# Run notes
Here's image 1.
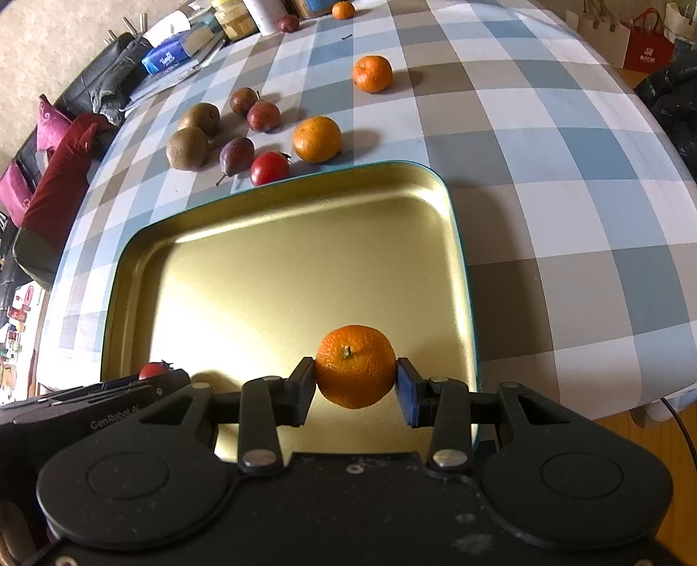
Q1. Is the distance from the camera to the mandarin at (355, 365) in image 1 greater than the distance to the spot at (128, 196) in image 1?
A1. No

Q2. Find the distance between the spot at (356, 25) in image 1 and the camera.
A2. Depth: 15.4 in.

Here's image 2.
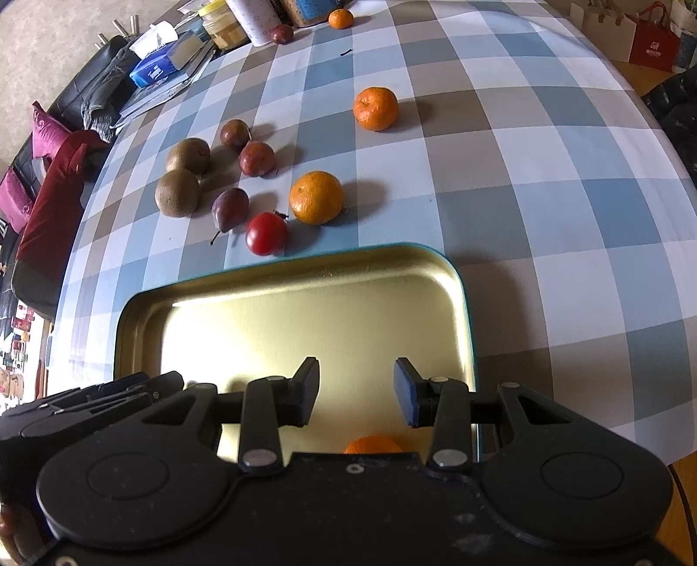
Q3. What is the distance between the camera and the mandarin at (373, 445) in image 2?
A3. It's roughly 6.8 in from the lens.

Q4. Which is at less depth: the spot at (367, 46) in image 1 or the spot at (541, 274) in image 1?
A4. The spot at (541, 274) in image 1 is closer to the camera.

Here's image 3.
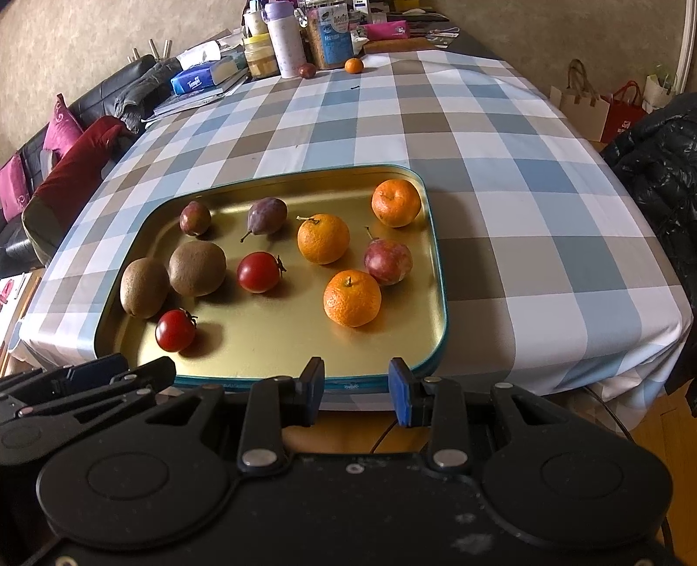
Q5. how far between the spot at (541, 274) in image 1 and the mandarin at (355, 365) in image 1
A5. It comes to 5.8 in.

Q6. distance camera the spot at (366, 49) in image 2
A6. Estimated at 13.6 in.

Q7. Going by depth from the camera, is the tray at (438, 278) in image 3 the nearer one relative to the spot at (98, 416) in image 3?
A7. No

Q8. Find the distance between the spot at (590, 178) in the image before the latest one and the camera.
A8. The camera is 8.3 in from the spot at (590, 178) in the image before the latest one.

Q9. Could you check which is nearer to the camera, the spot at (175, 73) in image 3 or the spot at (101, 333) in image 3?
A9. The spot at (101, 333) in image 3 is the nearer one.

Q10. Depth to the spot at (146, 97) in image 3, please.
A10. Close to 29.9 in.

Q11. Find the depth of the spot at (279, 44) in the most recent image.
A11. Its depth is about 21.4 in.

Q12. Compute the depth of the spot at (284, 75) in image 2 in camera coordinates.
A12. Its depth is about 14.8 in.

